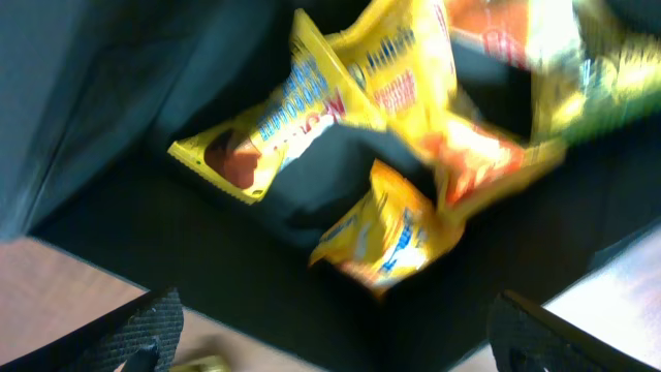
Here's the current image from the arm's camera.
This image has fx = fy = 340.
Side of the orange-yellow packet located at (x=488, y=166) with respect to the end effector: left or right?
The answer is right.
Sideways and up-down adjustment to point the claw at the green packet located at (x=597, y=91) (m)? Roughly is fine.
Jog 0.10 m right and 0.05 m up.
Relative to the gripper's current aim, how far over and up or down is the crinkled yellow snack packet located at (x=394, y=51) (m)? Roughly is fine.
Translate 0.02 m right and 0.06 m up.
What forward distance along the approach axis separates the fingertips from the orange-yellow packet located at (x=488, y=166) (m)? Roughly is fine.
0.06 m ahead.
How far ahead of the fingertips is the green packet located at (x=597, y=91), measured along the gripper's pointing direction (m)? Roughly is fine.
The green packet located at (x=597, y=91) is 0.06 m ahead.
